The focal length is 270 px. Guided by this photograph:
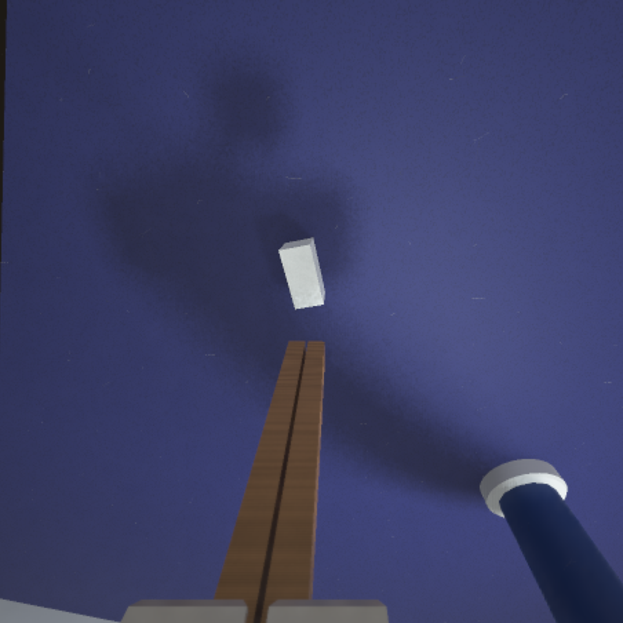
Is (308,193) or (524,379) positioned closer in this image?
(308,193)

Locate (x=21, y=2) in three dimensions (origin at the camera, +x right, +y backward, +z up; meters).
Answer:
(-0.154, -0.164, 0.167)

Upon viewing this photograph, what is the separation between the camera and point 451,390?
9.78 inches

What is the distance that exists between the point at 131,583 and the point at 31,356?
0.498m

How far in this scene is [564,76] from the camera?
0.475ft

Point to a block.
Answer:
(302, 273)

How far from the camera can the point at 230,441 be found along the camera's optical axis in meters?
0.307

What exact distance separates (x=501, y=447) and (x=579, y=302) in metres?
0.179

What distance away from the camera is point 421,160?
0.171 m

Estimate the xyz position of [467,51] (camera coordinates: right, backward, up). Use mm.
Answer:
(90, -146, 147)

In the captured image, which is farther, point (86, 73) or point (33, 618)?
point (33, 618)

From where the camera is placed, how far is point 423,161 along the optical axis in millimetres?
171

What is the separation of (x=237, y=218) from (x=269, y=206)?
0.083 ft

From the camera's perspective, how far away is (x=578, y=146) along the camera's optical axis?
0.157m

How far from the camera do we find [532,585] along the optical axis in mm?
409

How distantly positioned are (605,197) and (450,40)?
0.147 m

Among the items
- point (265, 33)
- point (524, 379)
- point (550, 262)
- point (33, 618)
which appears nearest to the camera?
point (265, 33)

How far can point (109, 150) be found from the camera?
0.191 meters
